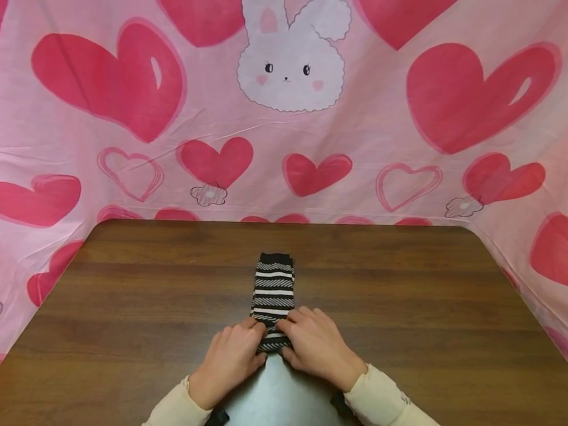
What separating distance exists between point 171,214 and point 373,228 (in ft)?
1.764

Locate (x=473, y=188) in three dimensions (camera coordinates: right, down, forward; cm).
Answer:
(43.9, -6.3, 65.5)

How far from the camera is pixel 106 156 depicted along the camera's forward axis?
23.03 inches

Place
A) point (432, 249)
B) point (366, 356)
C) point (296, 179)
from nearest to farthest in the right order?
point (366, 356)
point (296, 179)
point (432, 249)

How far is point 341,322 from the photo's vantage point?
0.548 metres

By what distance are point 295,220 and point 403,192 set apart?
27.3 cm

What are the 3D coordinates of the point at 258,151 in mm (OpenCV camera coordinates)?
(-54, -141, 568)

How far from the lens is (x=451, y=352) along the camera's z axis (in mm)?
511

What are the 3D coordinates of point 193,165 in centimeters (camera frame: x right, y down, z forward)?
(-19.5, -11.5, 58.4)

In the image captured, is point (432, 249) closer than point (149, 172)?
No

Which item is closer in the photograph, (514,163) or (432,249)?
(514,163)

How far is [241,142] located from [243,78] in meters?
0.135

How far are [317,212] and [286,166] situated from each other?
182 millimetres

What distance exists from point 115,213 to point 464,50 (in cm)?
82.1

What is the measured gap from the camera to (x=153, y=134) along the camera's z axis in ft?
1.729

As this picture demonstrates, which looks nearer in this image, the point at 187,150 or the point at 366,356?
the point at 366,356

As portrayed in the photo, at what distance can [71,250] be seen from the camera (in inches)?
24.63

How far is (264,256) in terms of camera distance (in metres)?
0.635

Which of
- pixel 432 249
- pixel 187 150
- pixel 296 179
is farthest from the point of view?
pixel 432 249

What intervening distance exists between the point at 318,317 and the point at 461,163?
1.543 ft

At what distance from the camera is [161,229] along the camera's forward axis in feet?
2.332

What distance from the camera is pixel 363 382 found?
376 millimetres

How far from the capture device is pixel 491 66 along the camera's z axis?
45.3 centimetres
